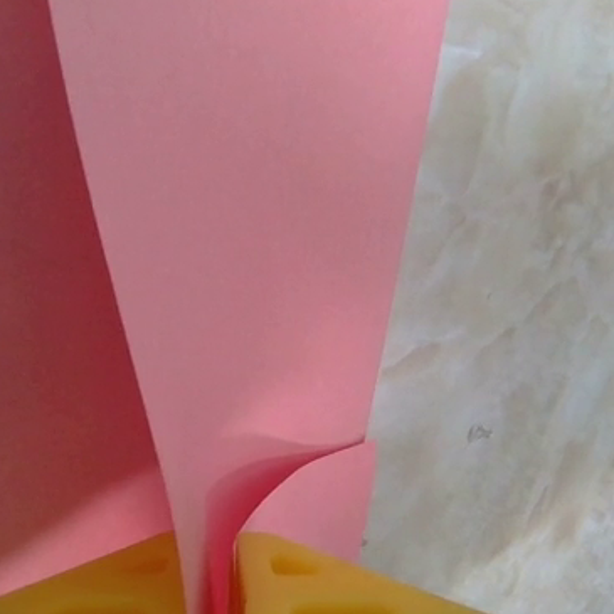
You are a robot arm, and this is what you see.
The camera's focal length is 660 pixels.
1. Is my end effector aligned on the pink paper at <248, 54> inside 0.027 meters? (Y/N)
N
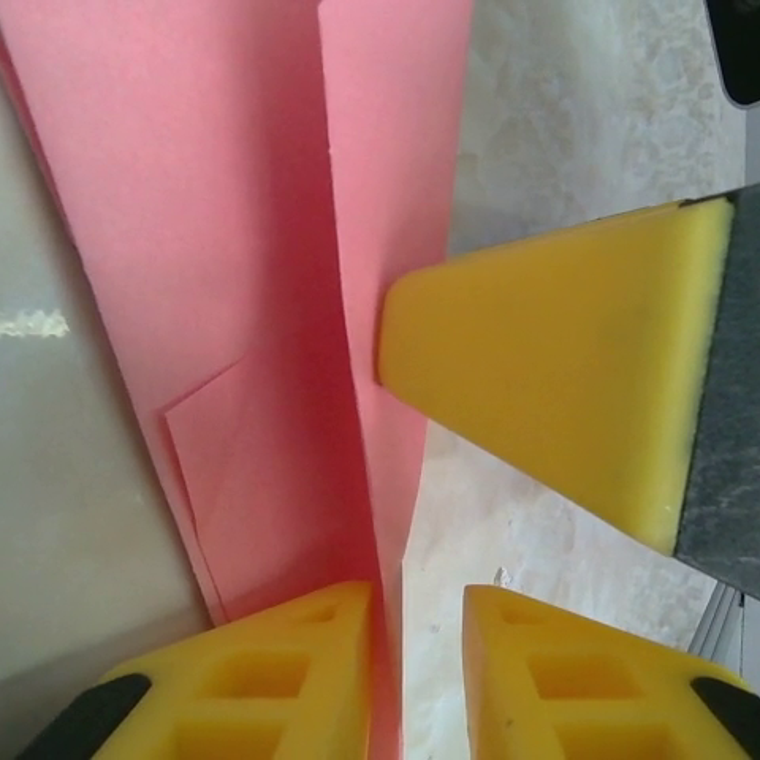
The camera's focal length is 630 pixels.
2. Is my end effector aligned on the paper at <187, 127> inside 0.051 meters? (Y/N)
N
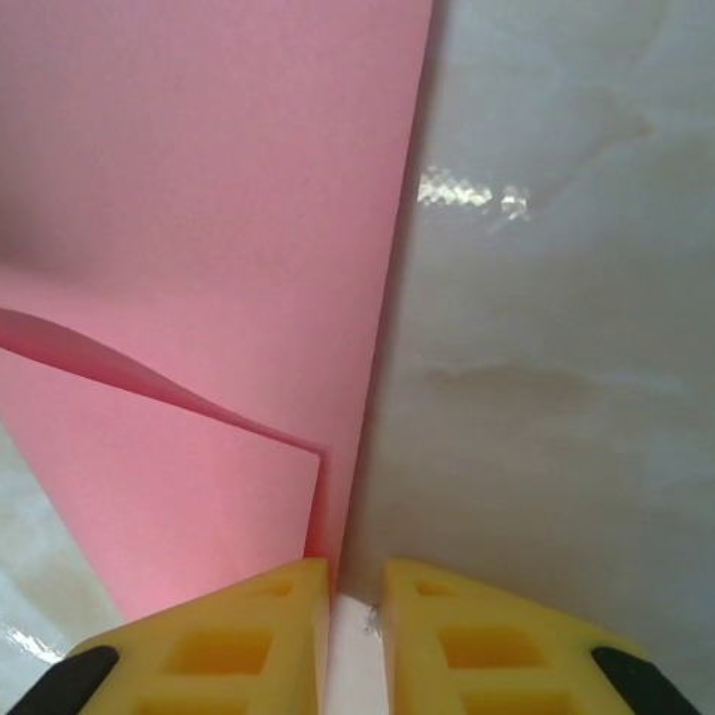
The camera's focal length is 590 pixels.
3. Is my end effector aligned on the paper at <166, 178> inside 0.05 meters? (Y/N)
N
